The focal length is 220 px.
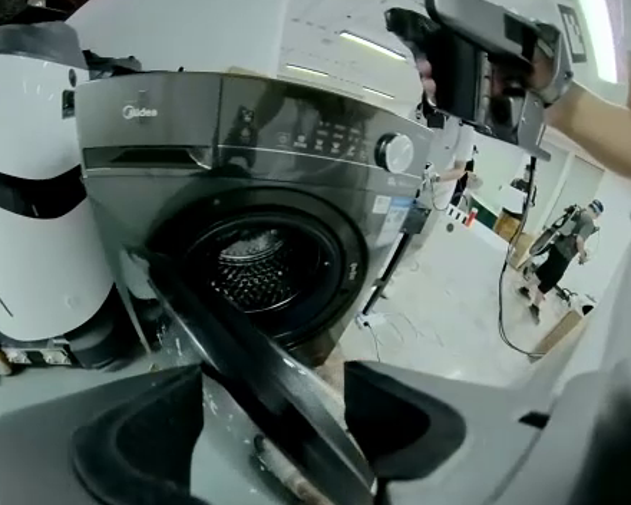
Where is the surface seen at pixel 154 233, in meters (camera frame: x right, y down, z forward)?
(-0.254, -0.034, 0.286)

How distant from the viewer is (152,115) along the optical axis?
201 mm

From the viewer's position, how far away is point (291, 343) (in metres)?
0.626

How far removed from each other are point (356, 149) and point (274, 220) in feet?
0.585

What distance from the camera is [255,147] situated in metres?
0.276

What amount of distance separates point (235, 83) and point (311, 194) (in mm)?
197

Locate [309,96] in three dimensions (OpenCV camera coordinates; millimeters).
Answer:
(-2, -218, 270)

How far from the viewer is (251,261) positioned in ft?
2.066

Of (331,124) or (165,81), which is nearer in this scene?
(165,81)

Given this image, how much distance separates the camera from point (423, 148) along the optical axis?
1.318 ft

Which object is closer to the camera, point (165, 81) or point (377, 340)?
point (165, 81)

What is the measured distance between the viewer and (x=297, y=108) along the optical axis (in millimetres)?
272

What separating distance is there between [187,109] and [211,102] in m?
0.032

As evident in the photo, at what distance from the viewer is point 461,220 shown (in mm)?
2642

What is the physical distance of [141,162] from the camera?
8.89 inches

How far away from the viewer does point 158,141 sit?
220mm

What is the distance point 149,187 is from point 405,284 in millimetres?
2068

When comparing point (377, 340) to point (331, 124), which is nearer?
point (331, 124)

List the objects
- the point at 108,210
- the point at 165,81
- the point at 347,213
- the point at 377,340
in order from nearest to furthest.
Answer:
the point at 165,81 → the point at 108,210 → the point at 347,213 → the point at 377,340

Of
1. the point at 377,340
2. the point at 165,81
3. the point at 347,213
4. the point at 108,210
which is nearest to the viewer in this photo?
the point at 165,81

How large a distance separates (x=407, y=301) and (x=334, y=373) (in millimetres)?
1210

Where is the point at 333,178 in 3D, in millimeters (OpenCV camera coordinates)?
(31, -121, 351)

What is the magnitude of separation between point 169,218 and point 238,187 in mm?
119
